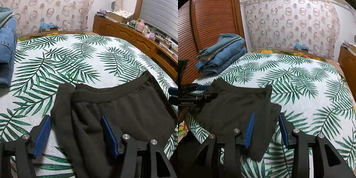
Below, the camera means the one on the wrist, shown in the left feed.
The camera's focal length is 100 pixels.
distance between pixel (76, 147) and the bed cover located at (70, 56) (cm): 20
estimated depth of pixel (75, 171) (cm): 8
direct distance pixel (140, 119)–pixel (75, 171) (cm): 12
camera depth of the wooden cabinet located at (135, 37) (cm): 122
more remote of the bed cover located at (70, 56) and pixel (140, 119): bed cover located at (70, 56)
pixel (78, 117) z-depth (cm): 12
